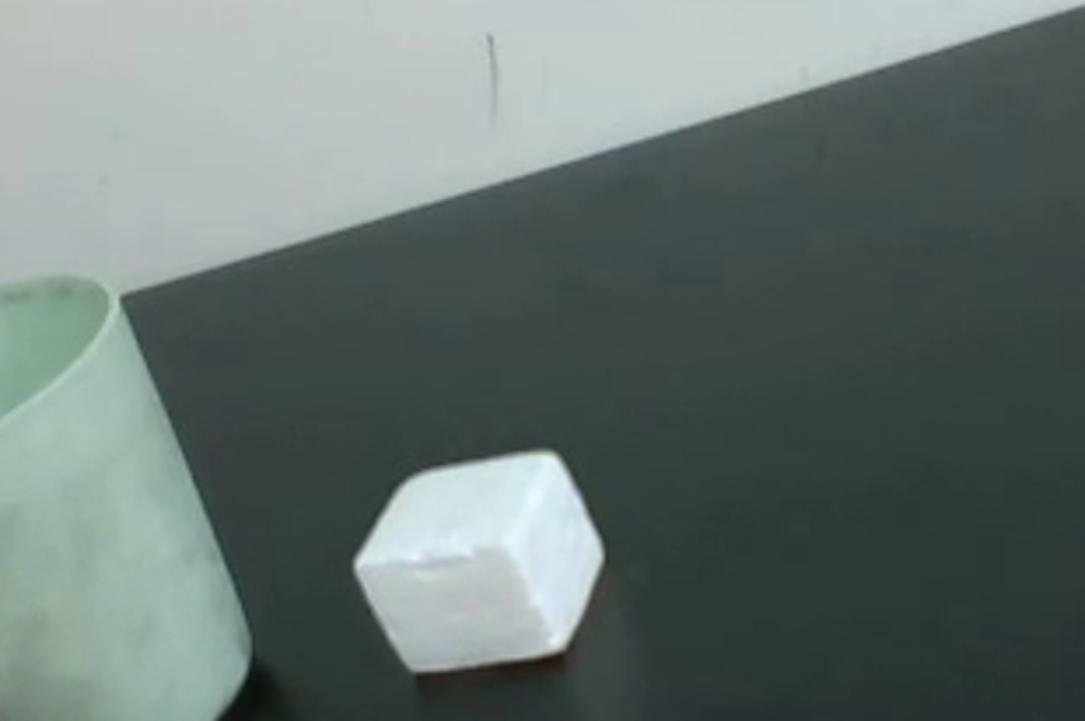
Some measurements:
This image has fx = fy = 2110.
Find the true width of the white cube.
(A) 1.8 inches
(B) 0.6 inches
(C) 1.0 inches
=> A
